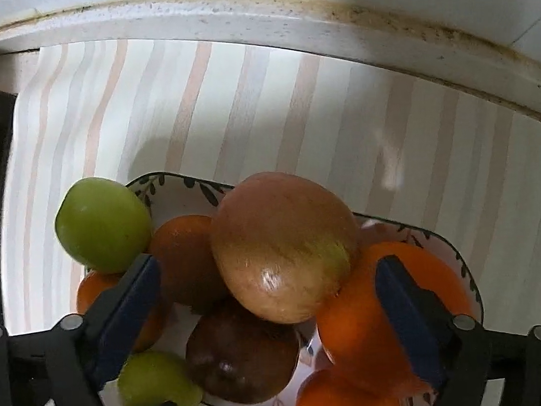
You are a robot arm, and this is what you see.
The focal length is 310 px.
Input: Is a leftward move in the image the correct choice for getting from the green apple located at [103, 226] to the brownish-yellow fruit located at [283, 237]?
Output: no
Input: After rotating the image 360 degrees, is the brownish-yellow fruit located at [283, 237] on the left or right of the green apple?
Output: right
